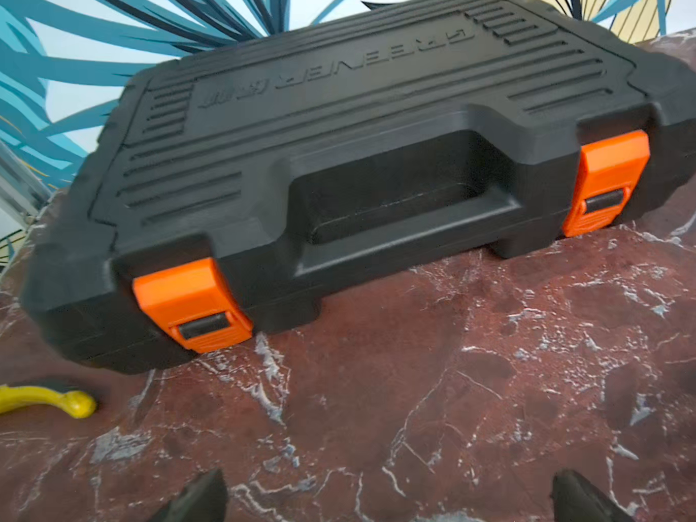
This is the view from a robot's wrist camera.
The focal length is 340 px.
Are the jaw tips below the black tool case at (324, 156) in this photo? yes
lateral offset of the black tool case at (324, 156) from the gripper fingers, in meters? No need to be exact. 0.03 left
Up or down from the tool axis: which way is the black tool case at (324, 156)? up
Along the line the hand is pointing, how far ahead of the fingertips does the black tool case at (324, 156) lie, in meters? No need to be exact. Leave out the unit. 0.13
